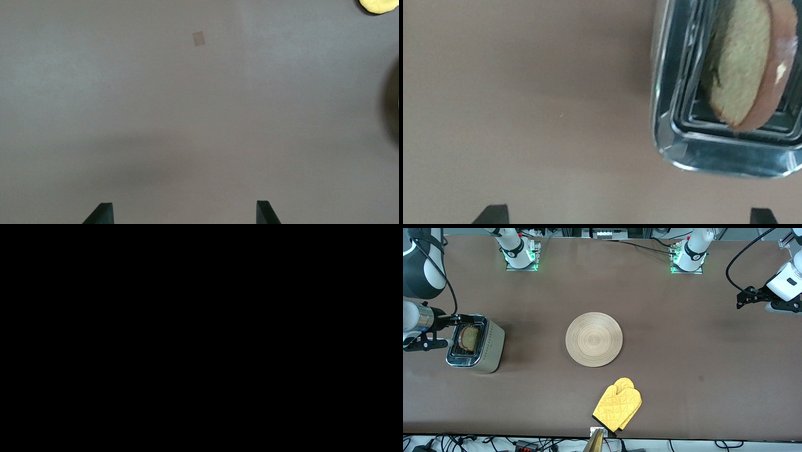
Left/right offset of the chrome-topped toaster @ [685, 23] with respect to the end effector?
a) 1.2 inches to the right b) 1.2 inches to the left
a) 1.2 inches to the right
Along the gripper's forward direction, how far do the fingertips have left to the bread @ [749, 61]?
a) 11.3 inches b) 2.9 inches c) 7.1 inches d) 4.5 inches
d) 4.5 inches
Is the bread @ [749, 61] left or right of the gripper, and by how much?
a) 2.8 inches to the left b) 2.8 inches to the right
b) 2.8 inches to the right
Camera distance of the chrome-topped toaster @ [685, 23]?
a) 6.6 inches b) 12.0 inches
b) 12.0 inches
